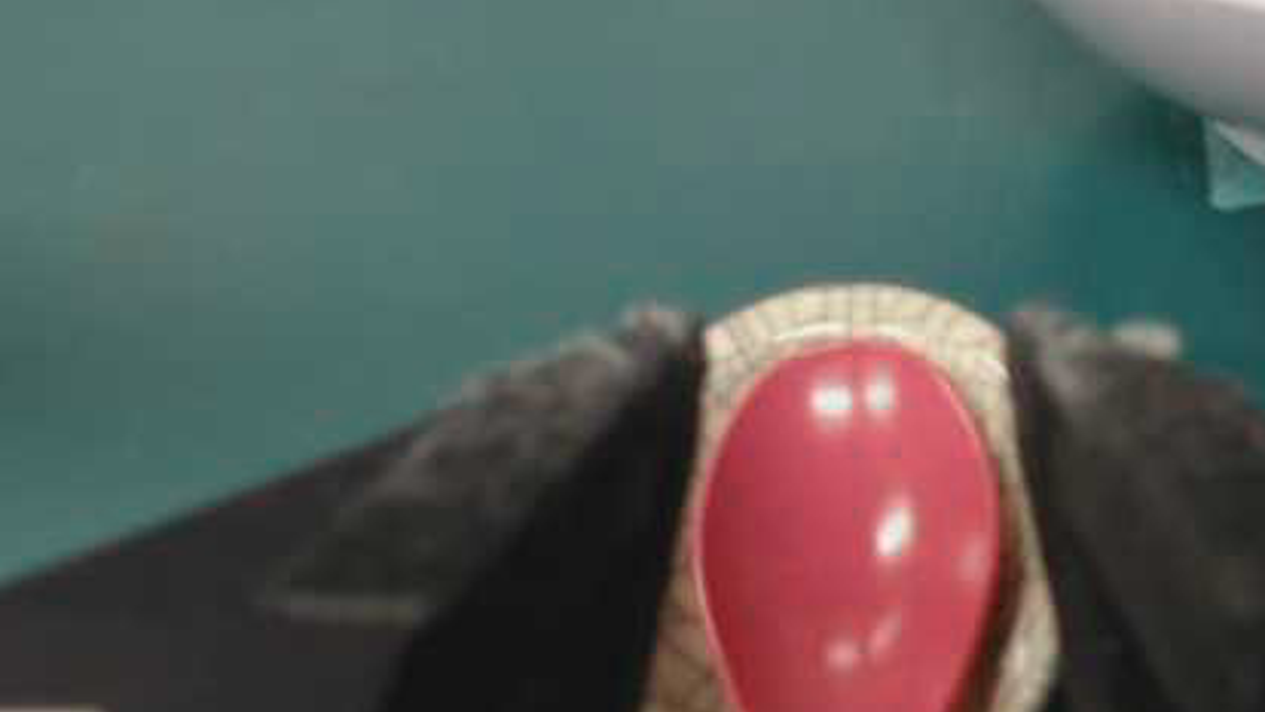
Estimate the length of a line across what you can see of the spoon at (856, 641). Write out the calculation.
True span ≈ 3.1 cm
Edges: (713, 641), (976, 641)
Apparent span = 976 − 713 = 263 px
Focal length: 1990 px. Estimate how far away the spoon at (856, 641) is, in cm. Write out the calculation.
Depth = focal length × true span / apparent span = 1990 × 3.1 / 263 = 23.5 cm
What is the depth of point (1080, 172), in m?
0.318
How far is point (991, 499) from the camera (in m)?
0.235
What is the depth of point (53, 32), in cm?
37.5
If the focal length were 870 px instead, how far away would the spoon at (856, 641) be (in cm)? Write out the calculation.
Depth = focal length × true span / apparent span = 870 × 3.1 / 263 = 10.3 cm
